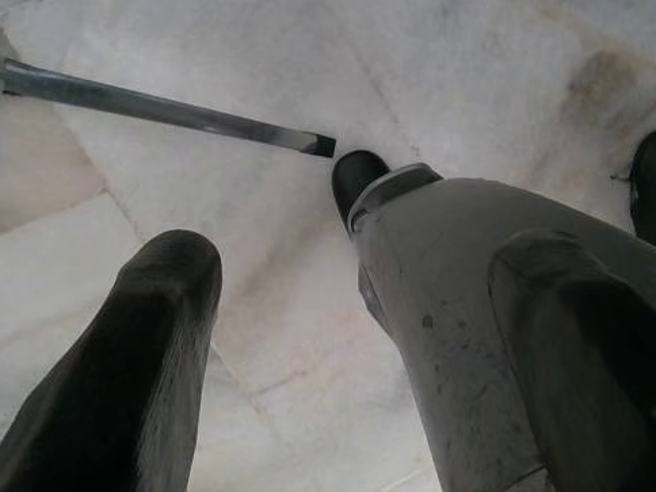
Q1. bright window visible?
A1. no

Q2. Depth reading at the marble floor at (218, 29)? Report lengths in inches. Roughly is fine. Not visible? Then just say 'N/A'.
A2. 22

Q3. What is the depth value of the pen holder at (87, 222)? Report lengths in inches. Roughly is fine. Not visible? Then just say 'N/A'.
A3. N/A

